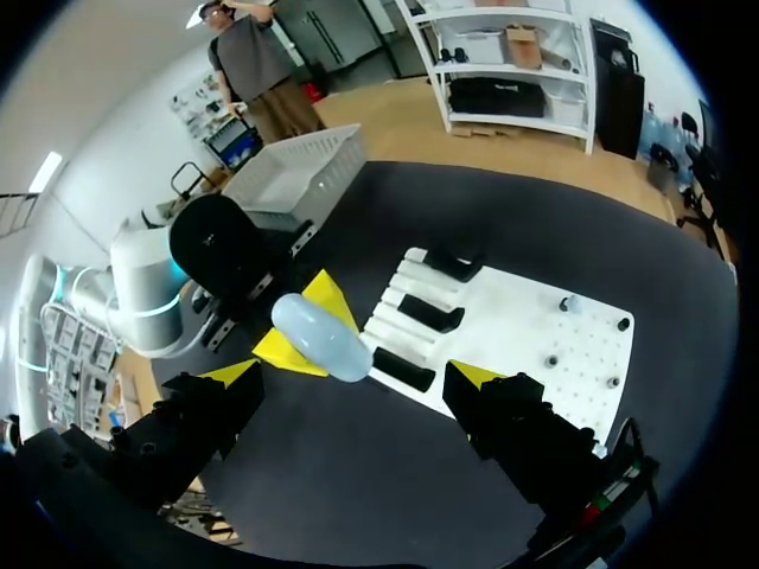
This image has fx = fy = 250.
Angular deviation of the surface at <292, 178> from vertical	88 deg
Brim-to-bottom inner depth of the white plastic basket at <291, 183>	0.077 m
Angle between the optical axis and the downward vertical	36 deg
